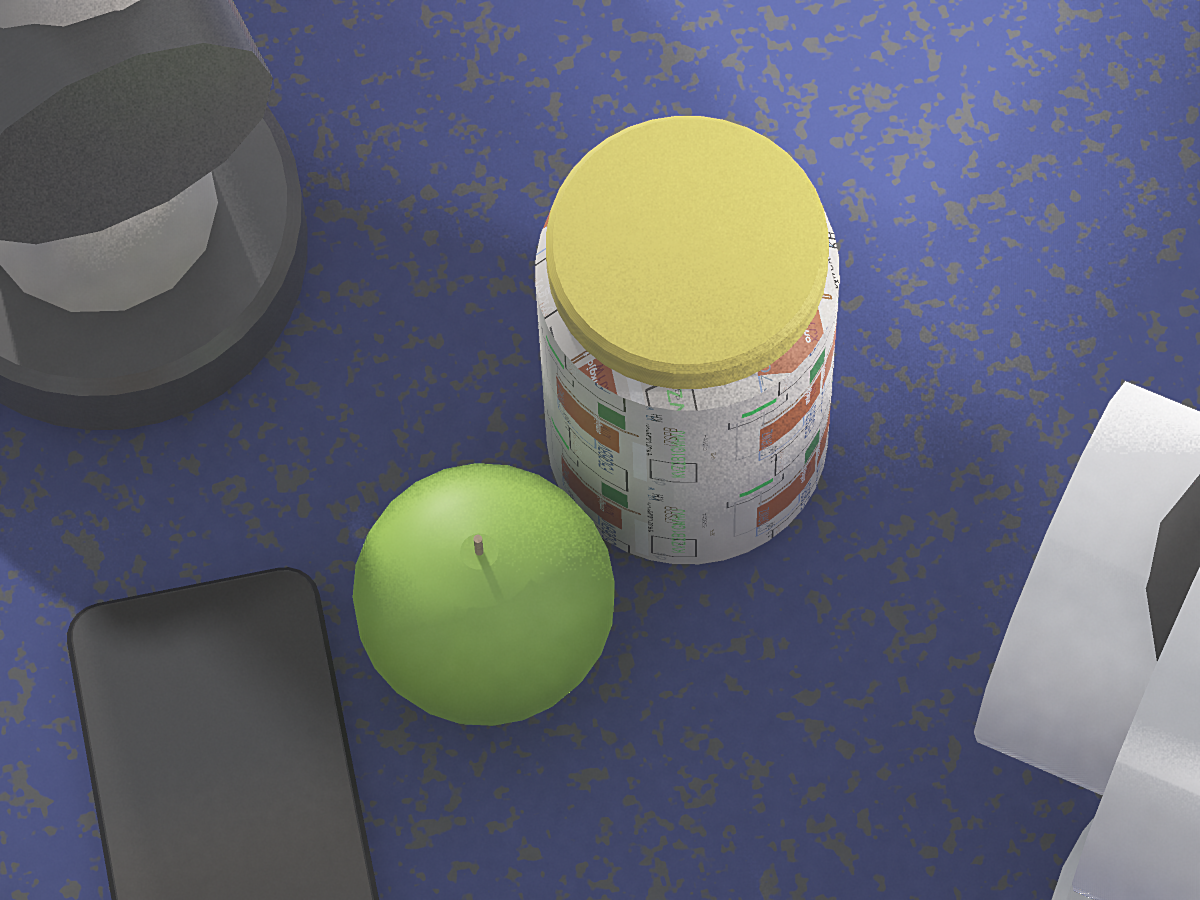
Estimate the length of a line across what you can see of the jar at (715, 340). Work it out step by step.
Actual size ≈ 8.3 cm
Edges: (540, 340), (834, 340)
Size in the image = 834 - 540 = 294 px
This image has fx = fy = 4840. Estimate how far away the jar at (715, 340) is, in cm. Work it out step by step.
Distance from the camera = focal length · actual size / size in the image = 4840 · 8.3 / 294 = 136.6 cm
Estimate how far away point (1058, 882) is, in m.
1.384
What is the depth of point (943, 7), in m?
1.525
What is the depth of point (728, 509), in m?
1.412
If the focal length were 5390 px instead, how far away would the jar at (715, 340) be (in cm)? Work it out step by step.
Distance from the camera = focal length · actual size / size in the image = 5390 · 8.3 / 294 = 152.2 cm
